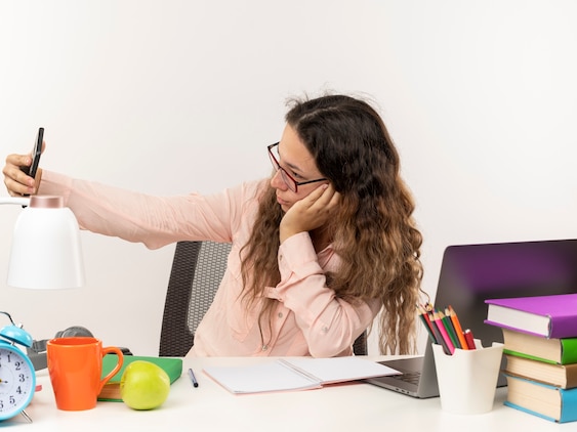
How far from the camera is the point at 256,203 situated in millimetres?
2241

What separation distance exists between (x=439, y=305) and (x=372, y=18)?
6.60 ft

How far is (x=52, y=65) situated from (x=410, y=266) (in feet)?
5.02

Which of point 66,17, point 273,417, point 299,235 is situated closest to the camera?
point 273,417

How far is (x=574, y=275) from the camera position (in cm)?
158

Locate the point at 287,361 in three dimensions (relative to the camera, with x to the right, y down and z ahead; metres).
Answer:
(0.00, 0.30, 1.70)

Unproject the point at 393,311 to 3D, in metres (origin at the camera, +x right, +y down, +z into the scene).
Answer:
(0.26, 0.24, 2.09)

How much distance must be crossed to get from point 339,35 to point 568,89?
0.95m

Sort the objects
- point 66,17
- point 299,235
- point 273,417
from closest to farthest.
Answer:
point 273,417 → point 299,235 → point 66,17

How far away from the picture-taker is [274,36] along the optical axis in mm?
3048

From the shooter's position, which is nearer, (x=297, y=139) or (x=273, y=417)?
(x=273, y=417)

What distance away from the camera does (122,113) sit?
292 centimetres

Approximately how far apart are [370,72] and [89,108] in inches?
41.8

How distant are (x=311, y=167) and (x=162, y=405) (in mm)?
857

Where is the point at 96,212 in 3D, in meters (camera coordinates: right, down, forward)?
(-0.47, -0.01, 2.02)

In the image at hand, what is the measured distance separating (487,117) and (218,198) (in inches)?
57.5

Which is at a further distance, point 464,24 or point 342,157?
point 464,24

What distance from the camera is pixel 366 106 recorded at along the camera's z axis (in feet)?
7.00

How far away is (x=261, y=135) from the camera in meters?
3.03

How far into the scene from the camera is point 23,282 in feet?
3.89

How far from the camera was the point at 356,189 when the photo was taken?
209 cm

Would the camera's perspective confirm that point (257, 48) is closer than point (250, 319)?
No

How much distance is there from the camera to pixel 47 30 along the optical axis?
2.89 m
